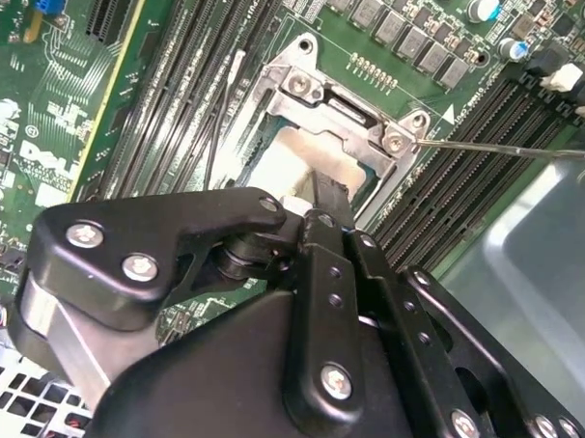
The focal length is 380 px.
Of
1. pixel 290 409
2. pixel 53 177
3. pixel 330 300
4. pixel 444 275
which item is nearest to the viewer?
pixel 290 409

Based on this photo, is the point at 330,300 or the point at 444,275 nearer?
the point at 330,300

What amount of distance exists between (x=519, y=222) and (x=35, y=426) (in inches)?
11.44

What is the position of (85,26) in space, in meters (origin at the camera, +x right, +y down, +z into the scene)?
(-0.079, -0.073, 0.144)

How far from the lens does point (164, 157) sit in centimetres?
16.6

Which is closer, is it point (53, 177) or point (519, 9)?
point (519, 9)

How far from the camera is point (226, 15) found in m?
0.141

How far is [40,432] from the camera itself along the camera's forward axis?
225mm

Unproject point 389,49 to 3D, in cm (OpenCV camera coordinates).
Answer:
(3.8, -6.6, 14.8)

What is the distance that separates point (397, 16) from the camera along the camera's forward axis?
0.447 feet

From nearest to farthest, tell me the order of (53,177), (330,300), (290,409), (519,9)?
(290,409) → (330,300) → (519,9) → (53,177)

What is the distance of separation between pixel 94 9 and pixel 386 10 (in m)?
0.105

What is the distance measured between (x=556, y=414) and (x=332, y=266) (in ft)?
0.196

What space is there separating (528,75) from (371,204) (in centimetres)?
7.8

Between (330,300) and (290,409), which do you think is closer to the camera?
(290,409)

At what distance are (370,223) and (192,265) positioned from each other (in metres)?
0.107

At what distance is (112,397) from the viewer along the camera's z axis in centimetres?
5.3

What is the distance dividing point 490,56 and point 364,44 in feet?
0.168

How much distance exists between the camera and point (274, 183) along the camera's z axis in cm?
16.7

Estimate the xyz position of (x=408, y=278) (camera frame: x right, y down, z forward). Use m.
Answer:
(0.036, 0.018, 0.118)

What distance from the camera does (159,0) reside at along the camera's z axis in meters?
0.124

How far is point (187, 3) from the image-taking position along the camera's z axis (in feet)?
0.455

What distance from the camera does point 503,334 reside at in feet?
0.509
